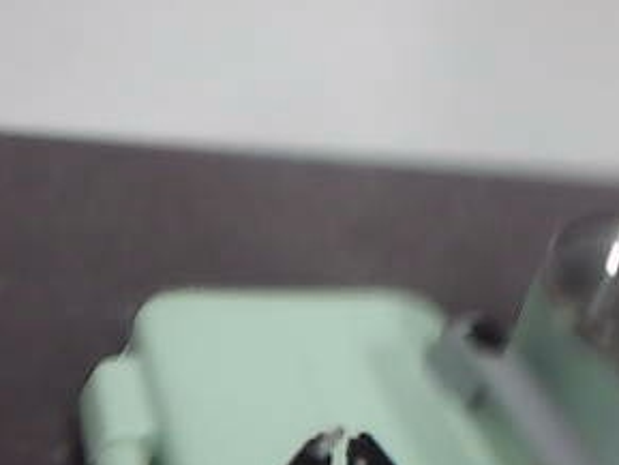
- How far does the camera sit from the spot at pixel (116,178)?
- Somewhere near 0.725 meters.
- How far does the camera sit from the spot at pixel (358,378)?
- Somewhere near 0.456 meters.
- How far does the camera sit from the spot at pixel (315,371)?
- Somewhere near 0.451 meters.
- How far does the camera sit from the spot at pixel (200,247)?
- Somewhere near 0.674 meters.
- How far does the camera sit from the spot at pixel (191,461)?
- Somewhere near 0.386 meters.
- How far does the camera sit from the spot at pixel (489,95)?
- Somewhere near 0.875 meters.
